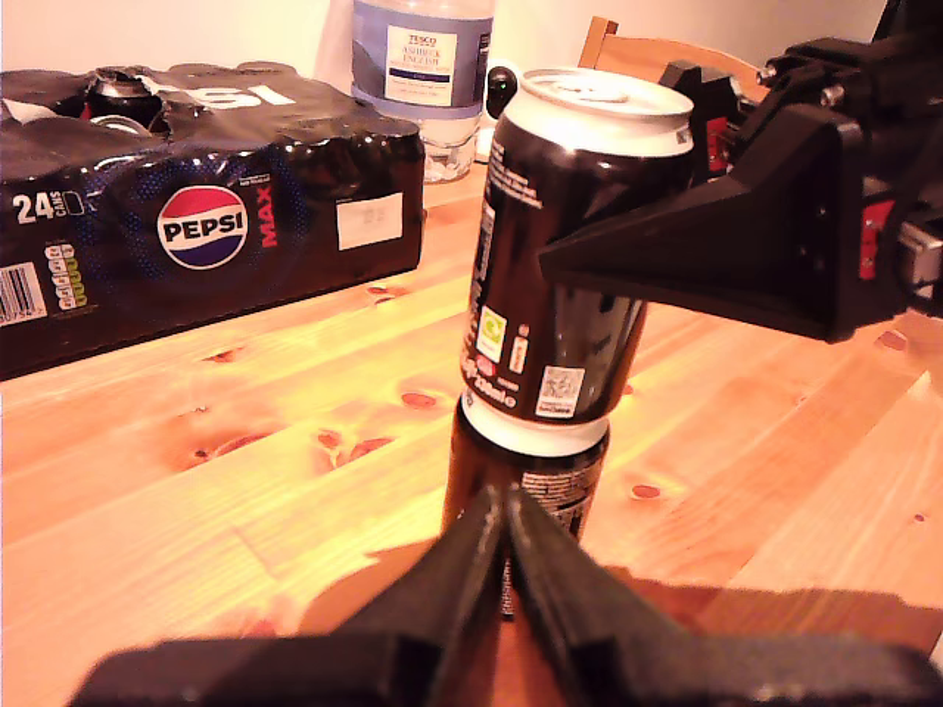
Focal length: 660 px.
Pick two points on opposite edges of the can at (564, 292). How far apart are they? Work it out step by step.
Physical size ≈ 11.5 cm
Edges: (539, 421), (608, 74)
Apparent size = sqrt((608 - 539)^2 + (421 - 74)^2) = 354 px
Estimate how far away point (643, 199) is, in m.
0.191
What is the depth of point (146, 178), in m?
0.406
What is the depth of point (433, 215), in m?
0.698
